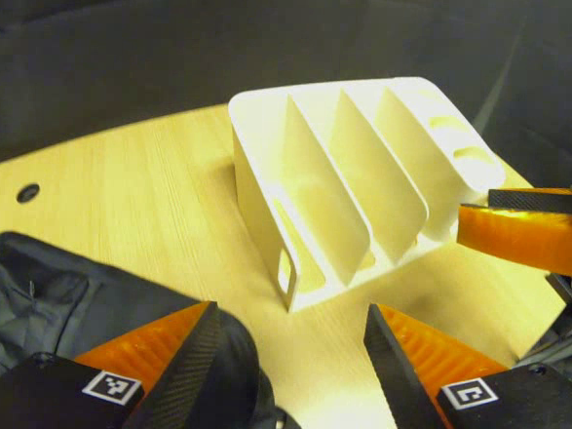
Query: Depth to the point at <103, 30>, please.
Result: about 15.0 in
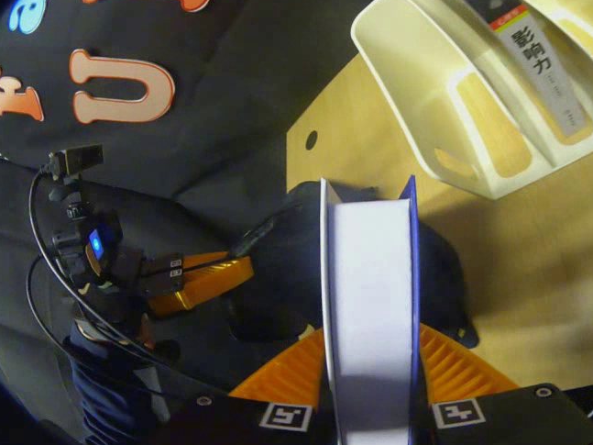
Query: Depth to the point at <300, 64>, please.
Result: about 24.4 in
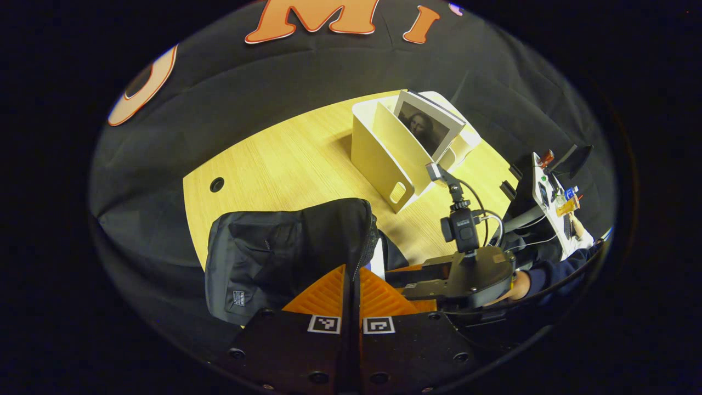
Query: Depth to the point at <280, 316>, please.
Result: about 2.5 in
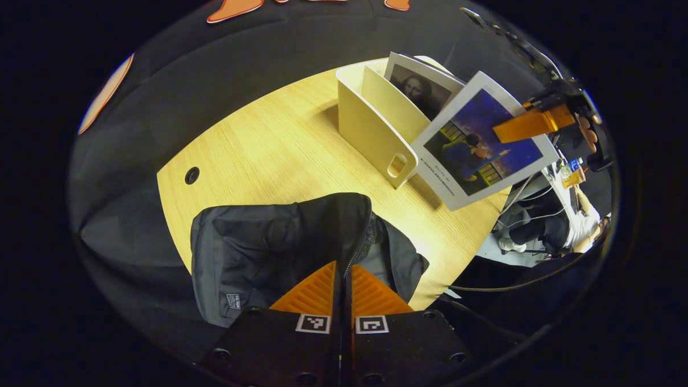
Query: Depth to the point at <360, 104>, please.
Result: about 11.6 in
